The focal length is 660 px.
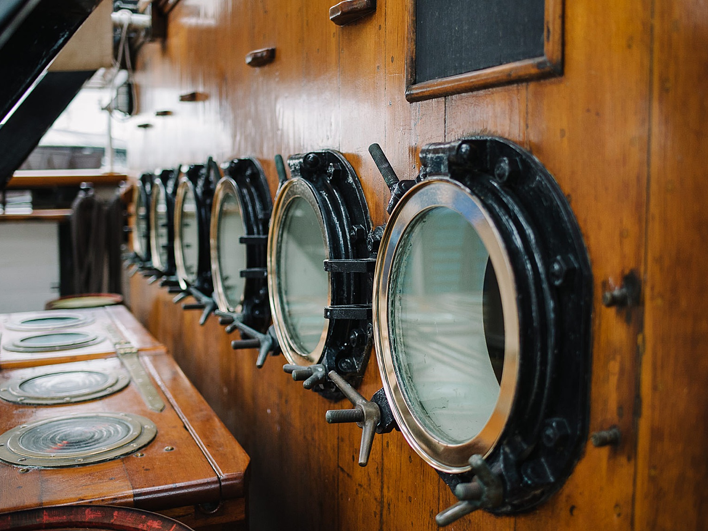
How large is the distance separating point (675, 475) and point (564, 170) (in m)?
0.48

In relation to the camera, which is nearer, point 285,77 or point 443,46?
point 443,46

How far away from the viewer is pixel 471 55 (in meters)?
1.26

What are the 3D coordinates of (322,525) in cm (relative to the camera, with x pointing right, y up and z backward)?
(-10, -83, -211)

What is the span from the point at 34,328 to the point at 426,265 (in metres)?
3.31

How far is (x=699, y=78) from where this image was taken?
847mm

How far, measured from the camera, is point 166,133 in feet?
13.3

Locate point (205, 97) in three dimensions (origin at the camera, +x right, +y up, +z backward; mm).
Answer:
(-719, 812, -3215)

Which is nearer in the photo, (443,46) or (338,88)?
(443,46)

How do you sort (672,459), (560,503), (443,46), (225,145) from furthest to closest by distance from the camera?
(225,145)
(443,46)
(560,503)
(672,459)

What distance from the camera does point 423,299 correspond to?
4.63 feet

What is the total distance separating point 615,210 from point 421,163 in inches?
16.4

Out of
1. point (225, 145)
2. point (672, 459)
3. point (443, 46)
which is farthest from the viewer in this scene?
point (225, 145)

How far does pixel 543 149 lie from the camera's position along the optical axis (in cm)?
111

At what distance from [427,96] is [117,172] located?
549 centimetres

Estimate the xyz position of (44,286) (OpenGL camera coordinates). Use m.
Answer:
(-2.84, -0.19, -6.10)

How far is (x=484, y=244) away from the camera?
1.18m

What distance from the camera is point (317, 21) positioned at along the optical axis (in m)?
1.96

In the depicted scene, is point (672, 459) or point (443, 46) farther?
point (443, 46)

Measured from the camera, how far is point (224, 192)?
2.70 m

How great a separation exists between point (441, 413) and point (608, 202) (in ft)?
1.94

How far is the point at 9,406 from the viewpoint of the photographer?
2.47m

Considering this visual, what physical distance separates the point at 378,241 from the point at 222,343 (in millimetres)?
1704
